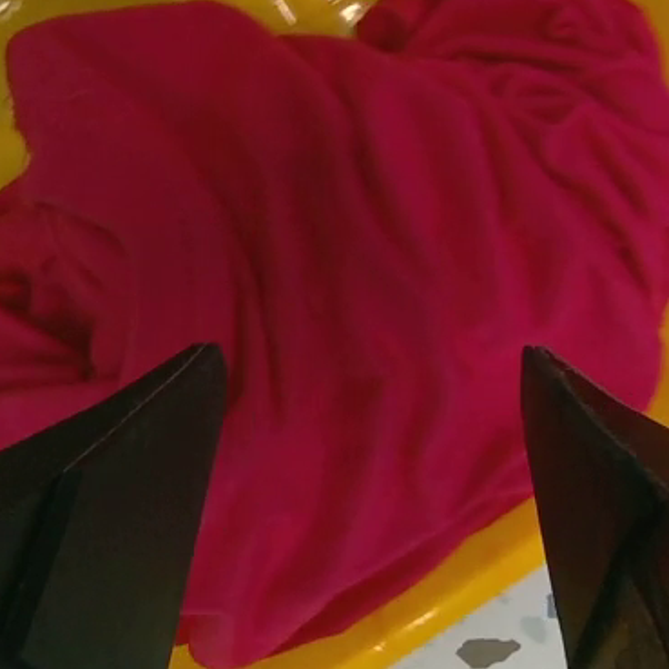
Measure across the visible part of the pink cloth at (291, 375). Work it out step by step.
Physical size ≈ 17.9 cm
Endpoints: (245, 18), (325, 634)
Size in pixels = √((325 − 245)² + (634 − 18)²) = 621 px
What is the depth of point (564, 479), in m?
0.11
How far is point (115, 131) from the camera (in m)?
0.18
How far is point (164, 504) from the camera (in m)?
0.11
